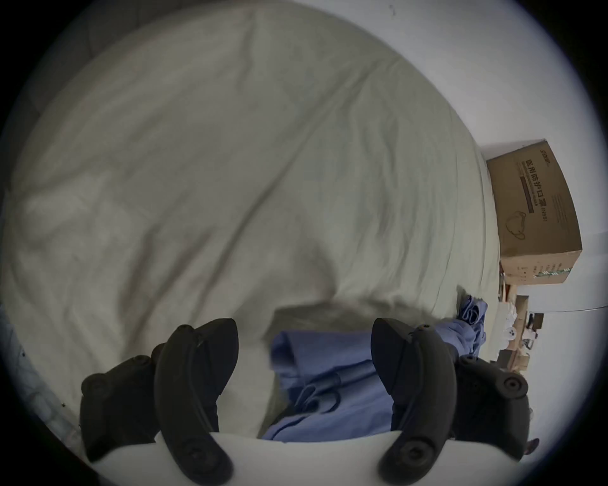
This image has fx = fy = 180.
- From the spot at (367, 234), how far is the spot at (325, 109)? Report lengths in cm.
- 13.6cm.
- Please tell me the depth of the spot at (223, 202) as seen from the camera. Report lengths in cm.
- 11.2cm.
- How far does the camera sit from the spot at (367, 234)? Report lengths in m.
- 0.154m.
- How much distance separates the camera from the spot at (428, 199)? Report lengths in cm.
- 20.4cm.
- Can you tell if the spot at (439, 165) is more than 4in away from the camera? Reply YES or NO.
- YES.
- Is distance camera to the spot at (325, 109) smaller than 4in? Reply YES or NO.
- NO.
